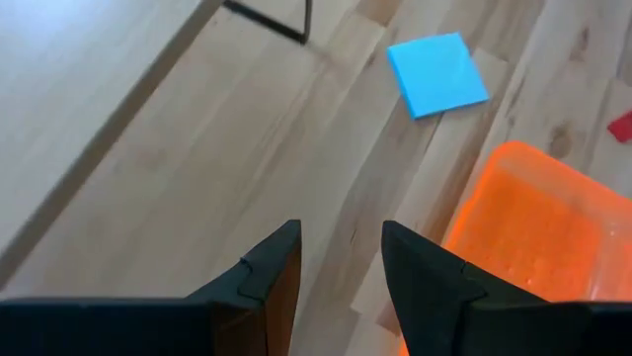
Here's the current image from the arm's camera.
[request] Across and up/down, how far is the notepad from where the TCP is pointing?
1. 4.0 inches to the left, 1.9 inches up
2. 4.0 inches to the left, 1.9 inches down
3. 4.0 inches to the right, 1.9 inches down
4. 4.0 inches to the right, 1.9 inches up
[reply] 4.
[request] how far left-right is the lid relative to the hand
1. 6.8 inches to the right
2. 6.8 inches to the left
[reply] 1.
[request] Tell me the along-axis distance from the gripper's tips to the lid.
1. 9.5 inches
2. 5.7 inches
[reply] 2.
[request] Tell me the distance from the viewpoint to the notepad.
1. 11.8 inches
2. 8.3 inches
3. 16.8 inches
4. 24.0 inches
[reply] 1.
